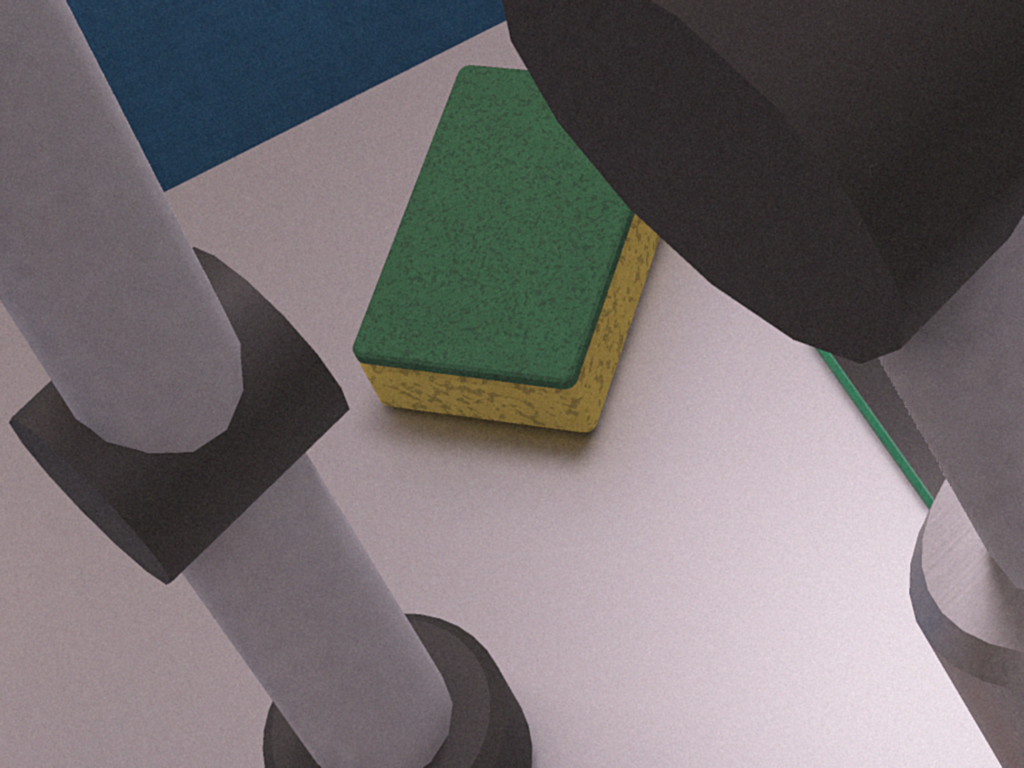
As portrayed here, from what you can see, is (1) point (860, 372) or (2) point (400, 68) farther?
(2) point (400, 68)

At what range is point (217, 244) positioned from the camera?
41.11 inches

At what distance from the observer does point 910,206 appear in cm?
29.6

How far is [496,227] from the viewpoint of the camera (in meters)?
0.98

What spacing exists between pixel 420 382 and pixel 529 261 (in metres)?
0.05

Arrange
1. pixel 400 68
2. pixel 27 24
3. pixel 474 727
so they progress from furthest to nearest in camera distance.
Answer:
pixel 400 68 > pixel 474 727 > pixel 27 24

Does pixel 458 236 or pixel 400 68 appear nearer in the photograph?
pixel 458 236

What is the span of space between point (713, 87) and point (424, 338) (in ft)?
2.18

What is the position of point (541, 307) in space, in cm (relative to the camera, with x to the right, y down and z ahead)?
(0.9, -2.3, 95.5)

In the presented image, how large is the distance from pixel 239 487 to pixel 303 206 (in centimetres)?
31.5

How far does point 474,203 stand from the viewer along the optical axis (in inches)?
38.74

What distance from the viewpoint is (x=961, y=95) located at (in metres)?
0.29

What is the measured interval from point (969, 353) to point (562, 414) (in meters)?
0.63

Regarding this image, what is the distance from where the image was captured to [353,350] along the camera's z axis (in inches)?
38.03

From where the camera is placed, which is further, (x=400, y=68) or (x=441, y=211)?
(x=400, y=68)

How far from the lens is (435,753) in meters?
0.88

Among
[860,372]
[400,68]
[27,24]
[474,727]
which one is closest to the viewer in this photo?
[27,24]

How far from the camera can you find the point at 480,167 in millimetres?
991

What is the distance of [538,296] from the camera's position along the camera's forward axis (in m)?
0.96

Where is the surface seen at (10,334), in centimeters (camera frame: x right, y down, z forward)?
(-16.7, -1.6, 104.7)

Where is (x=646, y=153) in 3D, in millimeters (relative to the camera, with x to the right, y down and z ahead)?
(14, -24, 325)

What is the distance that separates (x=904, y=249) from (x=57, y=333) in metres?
0.40

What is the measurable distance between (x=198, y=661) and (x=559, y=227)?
0.17m
